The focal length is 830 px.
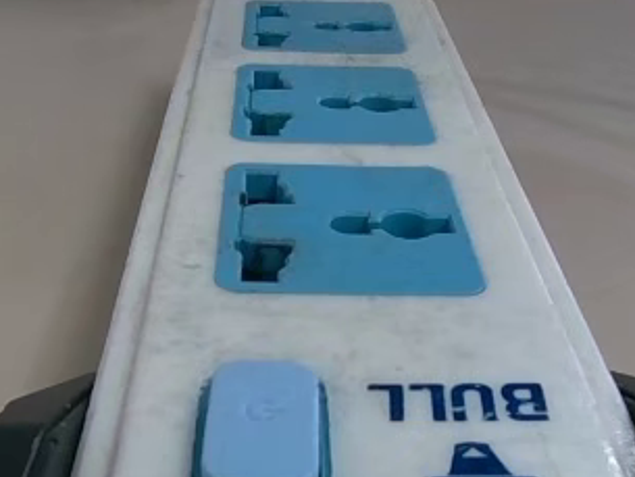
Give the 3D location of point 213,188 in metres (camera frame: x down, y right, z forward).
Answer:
(-0.007, -0.015, 0.121)

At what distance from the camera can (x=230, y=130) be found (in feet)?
0.45

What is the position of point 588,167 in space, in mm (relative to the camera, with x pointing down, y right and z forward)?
(-16, 63, 201)

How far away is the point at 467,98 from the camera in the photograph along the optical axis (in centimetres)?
15.5

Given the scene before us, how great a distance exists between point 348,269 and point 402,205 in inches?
0.68

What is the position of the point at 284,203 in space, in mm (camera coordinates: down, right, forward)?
(-5, -5, 121)

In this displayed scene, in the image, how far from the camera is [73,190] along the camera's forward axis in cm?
16.7

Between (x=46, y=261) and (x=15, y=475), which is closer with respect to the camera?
(x=15, y=475)

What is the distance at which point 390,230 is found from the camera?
0.12 metres

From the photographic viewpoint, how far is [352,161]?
0.13 metres

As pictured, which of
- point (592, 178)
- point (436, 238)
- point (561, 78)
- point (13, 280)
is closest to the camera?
point (436, 238)

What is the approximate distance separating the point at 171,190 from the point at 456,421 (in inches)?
2.33

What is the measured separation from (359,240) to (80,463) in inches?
1.92

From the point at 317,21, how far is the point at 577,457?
12.9 centimetres

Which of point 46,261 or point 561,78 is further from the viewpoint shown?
point 561,78

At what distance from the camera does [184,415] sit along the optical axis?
7.9 centimetres

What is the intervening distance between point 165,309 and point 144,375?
0.040ft

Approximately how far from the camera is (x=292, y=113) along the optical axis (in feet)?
0.47

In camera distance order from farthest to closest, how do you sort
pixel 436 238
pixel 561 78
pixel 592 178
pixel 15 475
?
pixel 561 78 → pixel 592 178 → pixel 436 238 → pixel 15 475

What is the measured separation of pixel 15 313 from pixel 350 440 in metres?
0.08

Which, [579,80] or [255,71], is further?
[579,80]

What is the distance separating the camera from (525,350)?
90 millimetres

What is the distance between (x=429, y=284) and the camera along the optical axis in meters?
0.10
